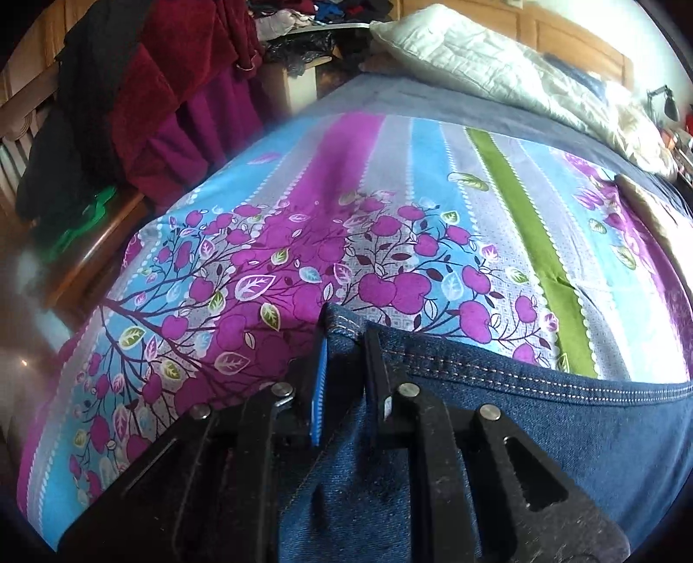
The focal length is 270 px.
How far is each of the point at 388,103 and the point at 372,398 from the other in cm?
55.2

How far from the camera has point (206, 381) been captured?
0.127 metres

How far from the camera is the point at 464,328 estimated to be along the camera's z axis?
0.431ft

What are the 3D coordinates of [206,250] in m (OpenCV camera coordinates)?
(-0.108, -0.019, 0.194)

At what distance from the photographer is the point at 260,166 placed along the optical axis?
283 millimetres

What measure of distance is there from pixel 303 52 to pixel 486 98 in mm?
595

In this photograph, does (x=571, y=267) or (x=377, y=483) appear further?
(x=571, y=267)

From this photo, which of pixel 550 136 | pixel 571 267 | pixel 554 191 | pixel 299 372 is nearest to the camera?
pixel 299 372

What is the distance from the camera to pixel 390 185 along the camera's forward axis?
22.6cm

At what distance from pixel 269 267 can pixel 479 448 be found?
158mm

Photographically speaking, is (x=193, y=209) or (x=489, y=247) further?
(x=193, y=209)

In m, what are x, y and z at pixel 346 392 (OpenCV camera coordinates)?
(0.002, 0.050, 0.106)

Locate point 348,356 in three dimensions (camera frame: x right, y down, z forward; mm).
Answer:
(3, 35, 112)

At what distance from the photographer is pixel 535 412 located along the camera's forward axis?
8.9 cm

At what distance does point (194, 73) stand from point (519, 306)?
0.709 m

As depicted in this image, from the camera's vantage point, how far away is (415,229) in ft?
0.606

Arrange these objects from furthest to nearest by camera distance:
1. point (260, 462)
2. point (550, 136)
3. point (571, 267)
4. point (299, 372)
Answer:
point (550, 136) > point (571, 267) > point (299, 372) > point (260, 462)

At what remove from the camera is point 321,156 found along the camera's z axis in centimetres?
28.3

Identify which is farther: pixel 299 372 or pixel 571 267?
pixel 571 267

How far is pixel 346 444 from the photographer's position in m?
0.093

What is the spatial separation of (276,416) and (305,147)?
31.5cm

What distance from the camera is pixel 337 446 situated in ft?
0.305

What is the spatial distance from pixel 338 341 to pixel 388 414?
50 mm
